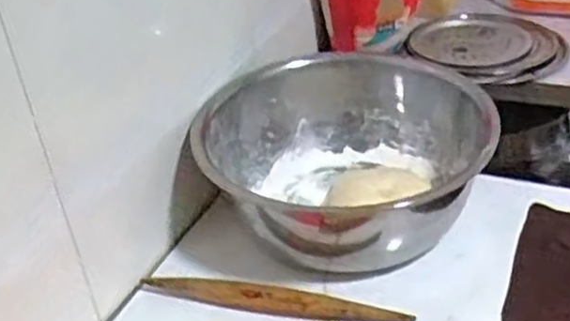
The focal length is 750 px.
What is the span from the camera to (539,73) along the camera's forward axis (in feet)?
4.17

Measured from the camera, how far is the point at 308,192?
3.735 feet

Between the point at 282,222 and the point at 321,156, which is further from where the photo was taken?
the point at 321,156

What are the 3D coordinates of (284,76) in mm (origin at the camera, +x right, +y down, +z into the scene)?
(-1, -127, 1133)

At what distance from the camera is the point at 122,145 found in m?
1.33

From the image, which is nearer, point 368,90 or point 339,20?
point 368,90

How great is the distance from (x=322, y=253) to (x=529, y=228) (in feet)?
1.07

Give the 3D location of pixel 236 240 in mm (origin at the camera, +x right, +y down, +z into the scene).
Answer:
(-67, 110, 1022)

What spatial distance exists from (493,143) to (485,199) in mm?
187

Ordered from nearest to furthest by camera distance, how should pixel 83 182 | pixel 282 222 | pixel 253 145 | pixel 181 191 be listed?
1. pixel 282 222
2. pixel 181 191
3. pixel 253 145
4. pixel 83 182

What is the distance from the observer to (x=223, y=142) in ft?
3.62

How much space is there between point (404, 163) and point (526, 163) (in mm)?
608

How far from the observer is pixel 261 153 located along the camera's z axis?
115.0 cm

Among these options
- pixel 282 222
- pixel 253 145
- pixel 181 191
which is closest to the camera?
pixel 282 222

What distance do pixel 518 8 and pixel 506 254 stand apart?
2.223ft

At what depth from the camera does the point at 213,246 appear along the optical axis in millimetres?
1025

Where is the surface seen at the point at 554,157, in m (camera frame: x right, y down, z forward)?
(0.601, -0.007, 1.647)

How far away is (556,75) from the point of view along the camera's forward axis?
1.26m

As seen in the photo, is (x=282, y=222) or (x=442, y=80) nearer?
(x=282, y=222)

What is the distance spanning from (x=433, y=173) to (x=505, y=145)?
60.2 cm

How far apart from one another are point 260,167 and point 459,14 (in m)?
0.60

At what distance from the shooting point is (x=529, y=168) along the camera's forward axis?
1661 millimetres

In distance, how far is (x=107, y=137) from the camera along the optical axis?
1333 millimetres
